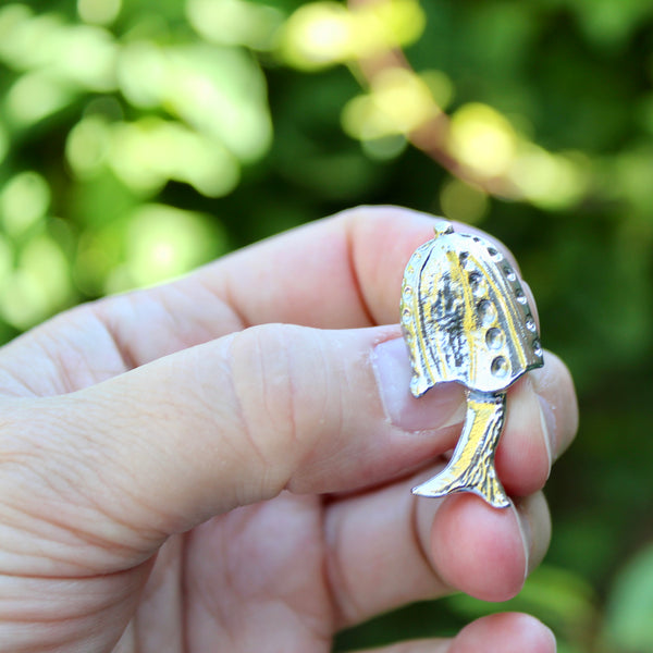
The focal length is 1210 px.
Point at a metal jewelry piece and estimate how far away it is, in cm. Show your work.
Position in the image: (467, 346)
Edges: (447, 222), (489, 503)
Span in pixels = √((489 - 447)² + (503 - 222)²) = 284 px
True span ≈ 3.7 cm
Distance = focal length × true span / span in pixels = 1210 × 3.7 / 284 = 15.8 cm
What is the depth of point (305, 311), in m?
0.20
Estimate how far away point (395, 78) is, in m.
0.22
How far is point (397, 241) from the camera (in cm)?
19.1
